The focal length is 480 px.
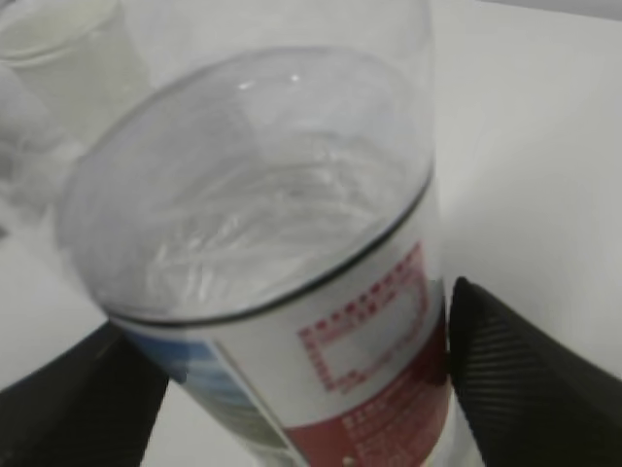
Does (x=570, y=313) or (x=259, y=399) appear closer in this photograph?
(x=259, y=399)

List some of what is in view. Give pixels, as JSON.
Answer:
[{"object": "bottle", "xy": [292, 264]}]

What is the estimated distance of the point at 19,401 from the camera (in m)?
0.072

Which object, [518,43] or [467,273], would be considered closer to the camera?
[467,273]

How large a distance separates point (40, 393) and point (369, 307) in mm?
52

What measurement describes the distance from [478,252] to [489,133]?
7.9 centimetres

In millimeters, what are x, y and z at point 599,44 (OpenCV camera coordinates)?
(165, -100, 278)

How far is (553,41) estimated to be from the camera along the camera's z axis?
11.45 inches

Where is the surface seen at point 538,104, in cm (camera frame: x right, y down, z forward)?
(12.0, -6.0, 25.5)

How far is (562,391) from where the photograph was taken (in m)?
0.076

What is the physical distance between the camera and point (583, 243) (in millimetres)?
191

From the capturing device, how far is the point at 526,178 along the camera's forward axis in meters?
0.222

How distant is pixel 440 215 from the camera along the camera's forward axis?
218 mm

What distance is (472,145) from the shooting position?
246mm

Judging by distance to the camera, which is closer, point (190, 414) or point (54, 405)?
point (54, 405)

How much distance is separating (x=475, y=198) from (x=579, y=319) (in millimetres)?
70

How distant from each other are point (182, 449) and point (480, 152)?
18.7cm

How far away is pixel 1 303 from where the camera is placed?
0.238 m
